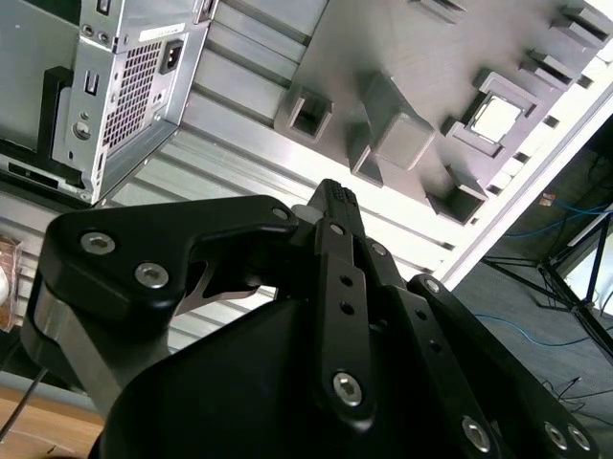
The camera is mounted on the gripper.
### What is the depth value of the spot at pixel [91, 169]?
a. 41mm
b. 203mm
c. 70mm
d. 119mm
b.

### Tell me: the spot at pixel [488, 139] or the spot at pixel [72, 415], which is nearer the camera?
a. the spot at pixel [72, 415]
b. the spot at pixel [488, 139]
b.

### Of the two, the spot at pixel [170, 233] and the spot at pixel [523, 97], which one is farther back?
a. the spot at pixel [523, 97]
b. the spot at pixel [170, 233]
a.

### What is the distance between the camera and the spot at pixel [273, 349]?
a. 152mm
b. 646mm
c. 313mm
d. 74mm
d.

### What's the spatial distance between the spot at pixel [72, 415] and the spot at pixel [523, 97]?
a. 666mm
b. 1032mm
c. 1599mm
b.

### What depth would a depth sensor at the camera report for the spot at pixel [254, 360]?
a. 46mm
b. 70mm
b.

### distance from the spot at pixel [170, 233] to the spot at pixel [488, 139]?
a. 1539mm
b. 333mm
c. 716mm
b.

